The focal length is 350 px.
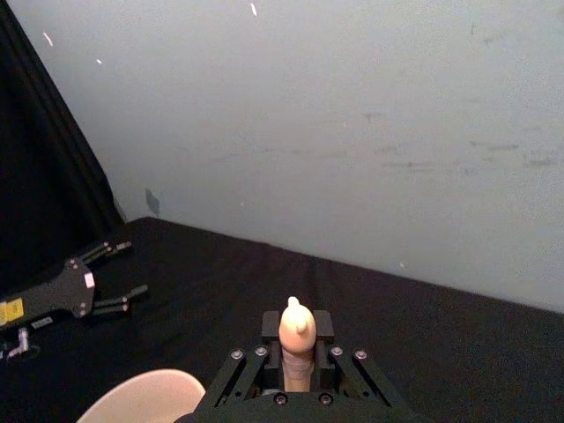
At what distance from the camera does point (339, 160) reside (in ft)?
1.458

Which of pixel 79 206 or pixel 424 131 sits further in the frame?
pixel 79 206

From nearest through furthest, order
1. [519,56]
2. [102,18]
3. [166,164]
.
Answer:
1. [519,56]
2. [102,18]
3. [166,164]

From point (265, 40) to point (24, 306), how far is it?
405 millimetres

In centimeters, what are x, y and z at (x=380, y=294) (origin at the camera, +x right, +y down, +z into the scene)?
(12.7, 10.6, 44.0)

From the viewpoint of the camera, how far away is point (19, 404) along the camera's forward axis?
425mm

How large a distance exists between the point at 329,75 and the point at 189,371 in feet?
1.250

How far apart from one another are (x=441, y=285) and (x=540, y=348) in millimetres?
126

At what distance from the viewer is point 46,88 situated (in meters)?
0.840

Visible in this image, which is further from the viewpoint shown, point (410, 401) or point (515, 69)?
point (410, 401)

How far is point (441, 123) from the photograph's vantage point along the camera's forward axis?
0.345 metres

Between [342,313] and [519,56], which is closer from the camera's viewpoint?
[519,56]

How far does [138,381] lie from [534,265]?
41.2 cm

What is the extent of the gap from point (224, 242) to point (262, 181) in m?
0.172

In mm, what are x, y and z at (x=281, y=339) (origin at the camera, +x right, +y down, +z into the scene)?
(1, 53, 144)

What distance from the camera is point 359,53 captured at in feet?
1.184

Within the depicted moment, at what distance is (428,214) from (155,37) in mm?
484

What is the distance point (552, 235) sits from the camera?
331 mm

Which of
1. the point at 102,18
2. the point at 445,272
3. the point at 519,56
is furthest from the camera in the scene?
the point at 102,18

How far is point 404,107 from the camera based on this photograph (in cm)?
36.0

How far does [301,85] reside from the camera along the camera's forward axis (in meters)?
0.424

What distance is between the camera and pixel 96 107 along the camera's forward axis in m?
0.783

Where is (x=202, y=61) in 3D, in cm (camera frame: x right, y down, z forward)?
(-11.4, -22.1, 50.7)
